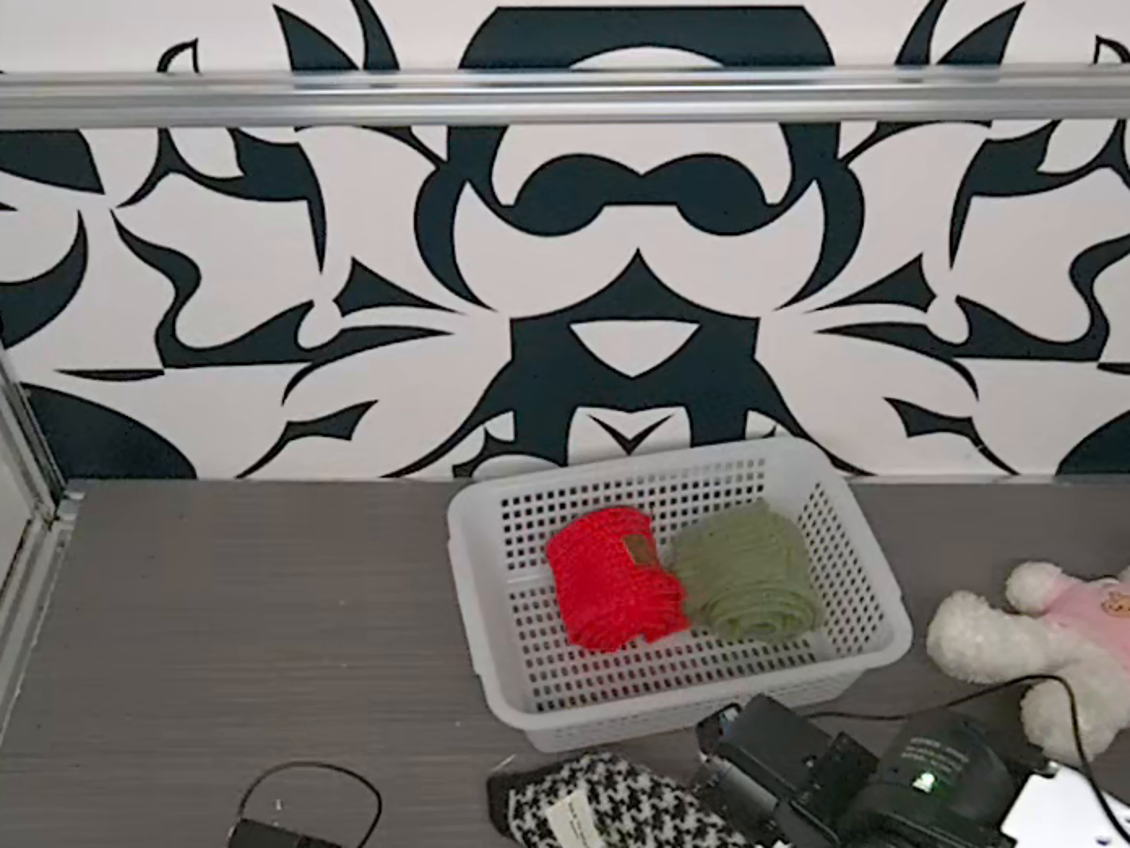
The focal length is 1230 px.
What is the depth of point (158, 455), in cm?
122.4
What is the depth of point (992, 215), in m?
1.041
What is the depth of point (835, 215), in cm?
104.0
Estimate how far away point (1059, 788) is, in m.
0.518
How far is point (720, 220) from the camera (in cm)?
104.2
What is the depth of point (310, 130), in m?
0.977
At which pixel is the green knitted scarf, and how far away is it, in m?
(747, 572), 1.061 m
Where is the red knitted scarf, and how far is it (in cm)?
(609, 600), 104.1 cm
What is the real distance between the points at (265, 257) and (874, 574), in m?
0.587
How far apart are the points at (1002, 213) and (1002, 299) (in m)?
0.100
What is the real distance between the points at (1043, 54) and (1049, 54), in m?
0.005
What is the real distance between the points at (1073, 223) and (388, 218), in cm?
58.5
